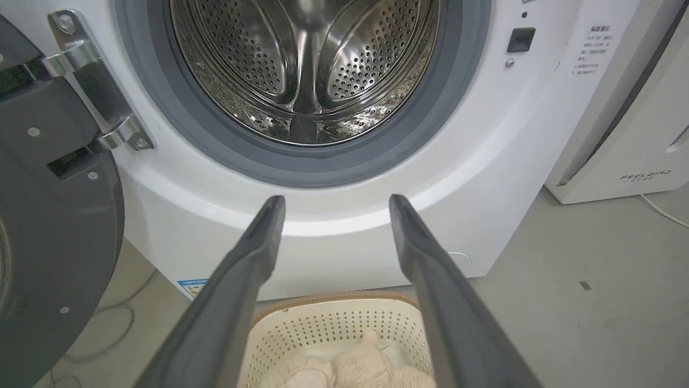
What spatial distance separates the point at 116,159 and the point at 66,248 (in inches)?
4.02

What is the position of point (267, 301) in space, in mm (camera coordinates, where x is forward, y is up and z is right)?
(557, -241, -156)

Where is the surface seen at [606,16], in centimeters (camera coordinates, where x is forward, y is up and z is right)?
(22.0, 15.6, 24.3)

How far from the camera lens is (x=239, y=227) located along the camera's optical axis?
0.379 meters

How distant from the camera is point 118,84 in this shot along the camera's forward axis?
0.250m

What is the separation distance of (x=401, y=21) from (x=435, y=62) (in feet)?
1.163

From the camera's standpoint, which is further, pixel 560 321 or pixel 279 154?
pixel 560 321

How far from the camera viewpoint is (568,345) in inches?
18.13

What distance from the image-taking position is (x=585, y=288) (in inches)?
21.04

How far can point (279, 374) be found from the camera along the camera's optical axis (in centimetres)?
34.4

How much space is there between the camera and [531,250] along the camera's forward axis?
611 millimetres

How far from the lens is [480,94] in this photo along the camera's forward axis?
0.288m

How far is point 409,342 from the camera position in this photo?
0.441 meters

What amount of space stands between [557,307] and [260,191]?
61.8 centimetres

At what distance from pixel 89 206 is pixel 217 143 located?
135 millimetres

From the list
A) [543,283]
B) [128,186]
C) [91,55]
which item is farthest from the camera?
[543,283]

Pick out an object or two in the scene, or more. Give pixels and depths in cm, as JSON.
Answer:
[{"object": "basket", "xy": [334, 323], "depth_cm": 45.4}, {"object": "plush toy", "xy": [354, 368], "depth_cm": 36.5}]

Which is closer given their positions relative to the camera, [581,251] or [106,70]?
[106,70]
